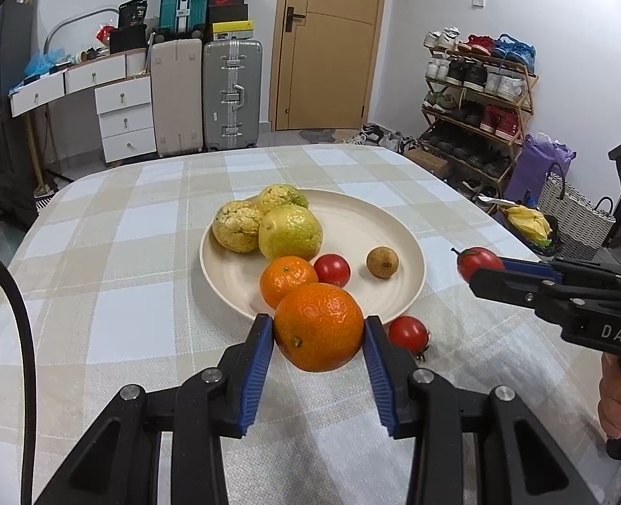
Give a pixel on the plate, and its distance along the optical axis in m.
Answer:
(397, 236), 0.337 m

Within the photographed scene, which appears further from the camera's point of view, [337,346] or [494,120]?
[494,120]

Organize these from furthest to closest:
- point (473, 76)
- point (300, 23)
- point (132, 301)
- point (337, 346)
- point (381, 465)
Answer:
point (300, 23) > point (473, 76) > point (132, 301) > point (381, 465) > point (337, 346)

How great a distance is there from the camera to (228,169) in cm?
50.8

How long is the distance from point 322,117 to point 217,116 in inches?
50.99

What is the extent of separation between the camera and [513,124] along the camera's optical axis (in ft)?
4.14

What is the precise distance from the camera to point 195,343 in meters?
0.22

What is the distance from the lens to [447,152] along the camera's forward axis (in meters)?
1.77

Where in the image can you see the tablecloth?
(133, 309)

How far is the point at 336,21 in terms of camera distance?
2.12m

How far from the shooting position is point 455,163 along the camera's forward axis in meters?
1.77

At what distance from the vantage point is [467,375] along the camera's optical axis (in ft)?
0.68

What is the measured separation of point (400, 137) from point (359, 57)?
1.10 m

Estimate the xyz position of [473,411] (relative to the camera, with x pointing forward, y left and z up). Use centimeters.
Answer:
(6.0, -4.6, -4.6)

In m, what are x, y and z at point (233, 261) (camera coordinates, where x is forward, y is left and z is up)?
(0.297, 0.084, -0.009)

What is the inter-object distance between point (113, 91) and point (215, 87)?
2.723 feet

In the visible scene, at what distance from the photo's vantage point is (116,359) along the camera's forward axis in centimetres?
18.8

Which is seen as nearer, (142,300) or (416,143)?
(142,300)

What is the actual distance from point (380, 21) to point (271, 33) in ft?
4.00
